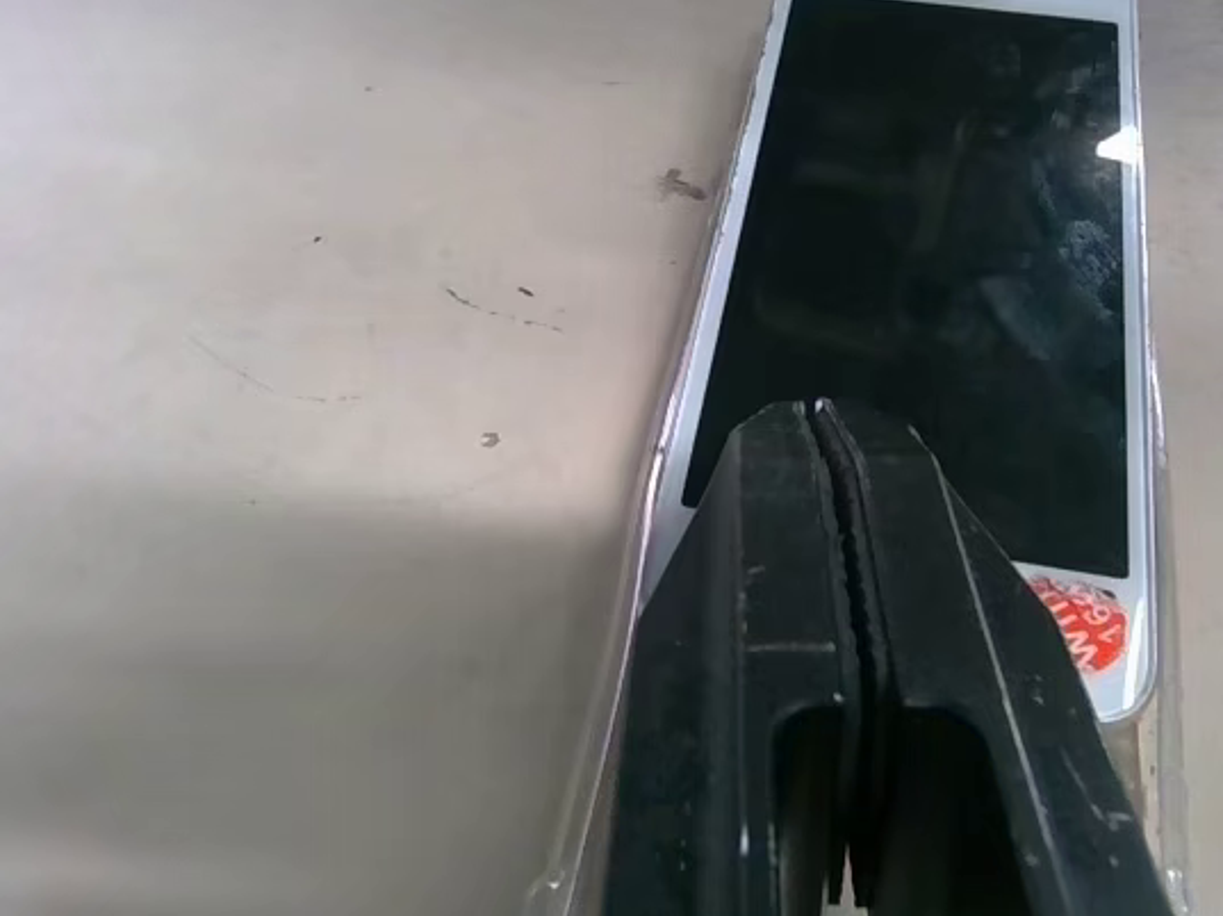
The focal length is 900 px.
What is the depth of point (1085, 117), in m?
0.129
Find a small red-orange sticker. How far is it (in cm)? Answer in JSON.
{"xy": [1089, 618], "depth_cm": 9.3}
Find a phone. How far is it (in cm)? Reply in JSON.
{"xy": [928, 247], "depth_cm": 11.6}
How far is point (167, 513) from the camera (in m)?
0.116
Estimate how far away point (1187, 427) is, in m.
0.120
